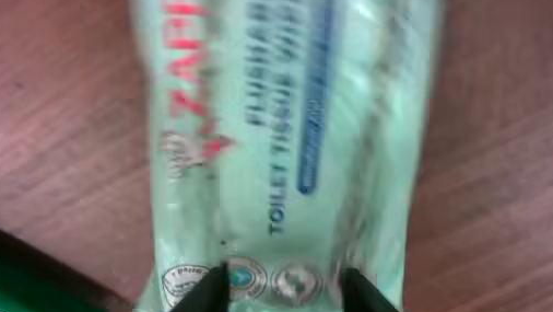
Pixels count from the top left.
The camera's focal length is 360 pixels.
Before approaching the green foil pouch at (287,42), the arm must first move 0 inches right and 2 inches up.
